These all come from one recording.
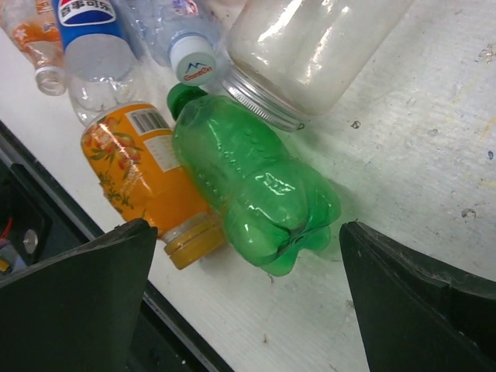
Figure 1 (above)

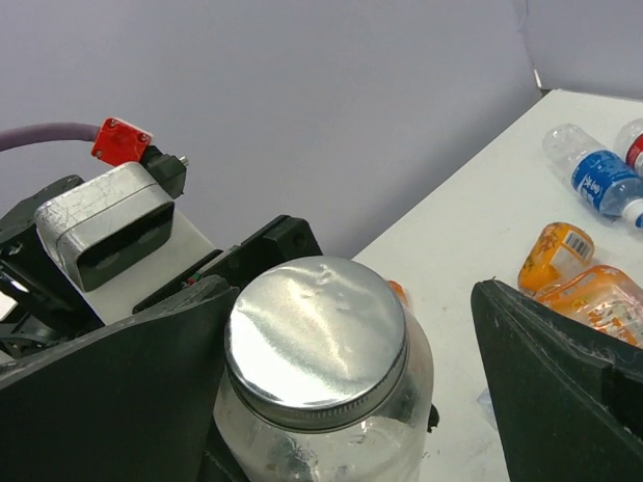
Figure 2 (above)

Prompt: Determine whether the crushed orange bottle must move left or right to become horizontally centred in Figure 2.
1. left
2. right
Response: 1

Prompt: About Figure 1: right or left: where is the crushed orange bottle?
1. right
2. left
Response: 2

